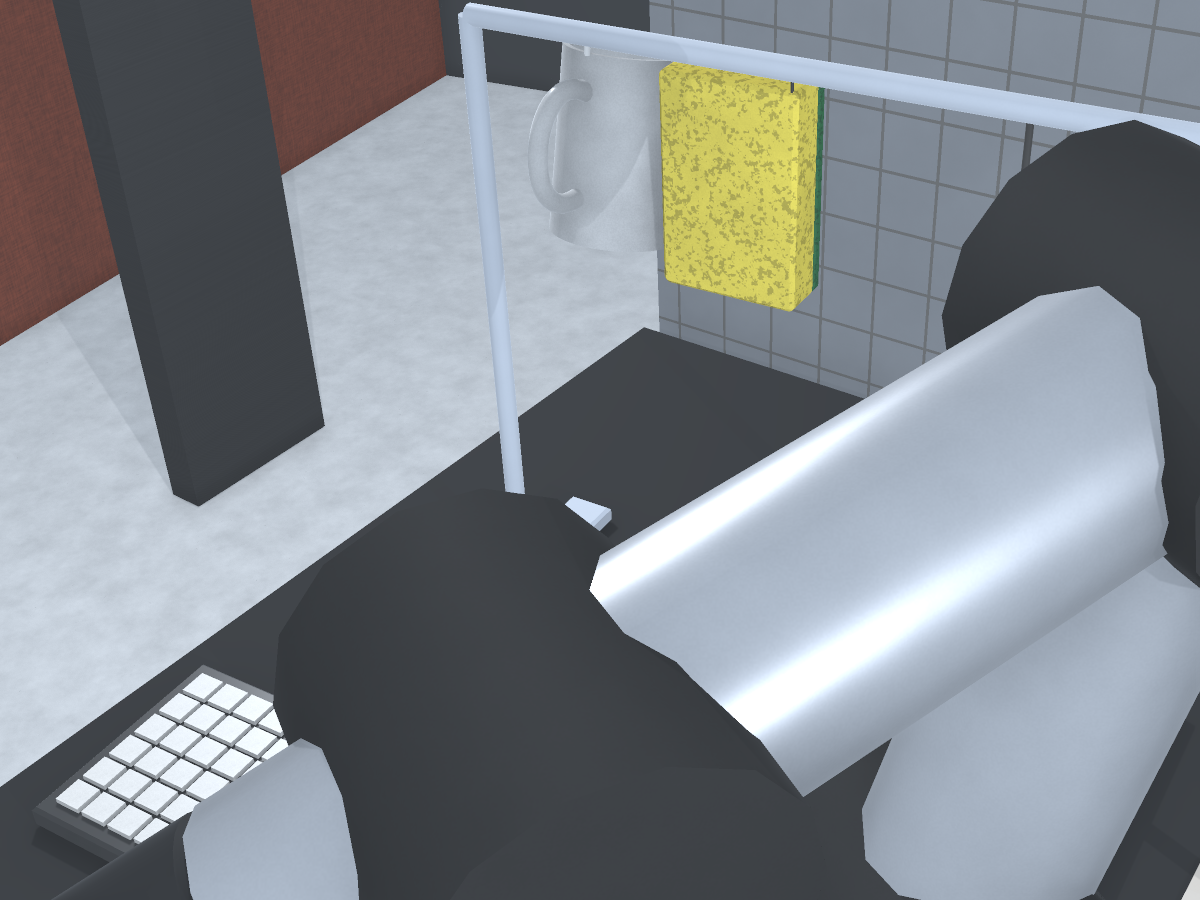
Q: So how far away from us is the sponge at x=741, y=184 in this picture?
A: about 744 millimeters
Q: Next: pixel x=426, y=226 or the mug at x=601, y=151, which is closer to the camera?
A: the mug at x=601, y=151
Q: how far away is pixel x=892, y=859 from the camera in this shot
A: about 476 millimeters
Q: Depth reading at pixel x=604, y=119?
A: about 765 millimeters
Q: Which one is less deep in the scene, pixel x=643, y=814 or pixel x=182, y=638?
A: pixel x=643, y=814
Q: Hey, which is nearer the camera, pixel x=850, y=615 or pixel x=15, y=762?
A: pixel x=850, y=615
